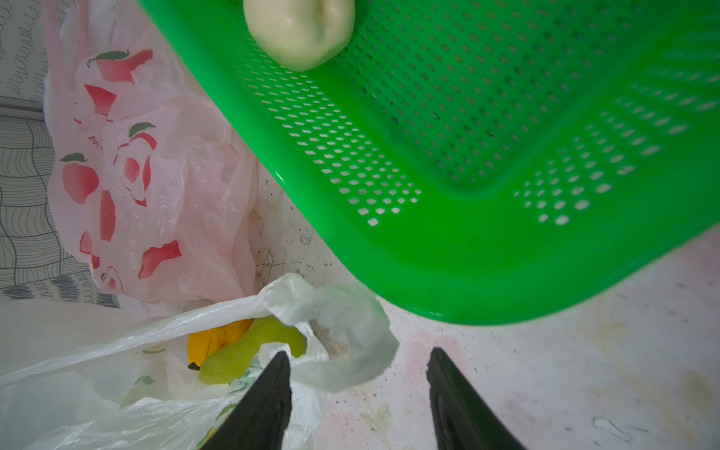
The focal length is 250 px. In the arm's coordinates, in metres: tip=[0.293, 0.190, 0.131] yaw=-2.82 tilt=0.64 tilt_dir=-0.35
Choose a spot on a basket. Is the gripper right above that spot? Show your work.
Basket: at (493, 155)
Spot straight below the gripper: (433, 278)
Error right in the picture ≈ 0.037 m
Error up in the picture ≈ 0.086 m
Picture right, in the arm's axes = (cos(yaw), sin(yaw)) = (cos(-2.82), sin(-2.82)) = (-0.949, -0.316)
Picture up, in the arm's axes = (-sin(yaw), cos(yaw)) = (0.316, -0.949)
Move = error right × picture right + error up × picture up = 0.037 × (-0.949, -0.316) + 0.086 × (0.316, -0.949) = (-0.008, -0.093) m
Target = tip + move = (0.293, 0.190) + (-0.008, -0.093) = (0.285, 0.097) m
Length of the move = √((-0.008)² + (-0.093)²) = 0.093 m
Lined up (within 0.02 m)? 0.093 ≥ 0.02, so no
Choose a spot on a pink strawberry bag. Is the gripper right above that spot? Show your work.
Pink strawberry bag: at (151, 185)
Spot straight below the gripper: (433, 278)
Error right in the picture ≈ -0.235 m
Error up in the picture ≈ 0.068 m
Picture right, in the arm's axes = (cos(yaw), sin(yaw)) = (cos(-2.82), sin(-2.82)) = (-0.949, -0.316)
Picture up, in the arm's axes = (-sin(yaw), cos(yaw)) = (0.316, -0.949)
Move = error right × picture right + error up × picture up = -0.235 × (-0.949, -0.316) + 0.068 × (0.316, -0.949) = (0.245, 0.010) m
Target = tip + move = (0.293, 0.190) + (0.245, 0.010) = (0.538, 0.200) m
Length of the move = √(0.245² + 0.010²) = 0.245 m
Lined up (within 0.02 m)? 0.245 ≥ 0.02, so no
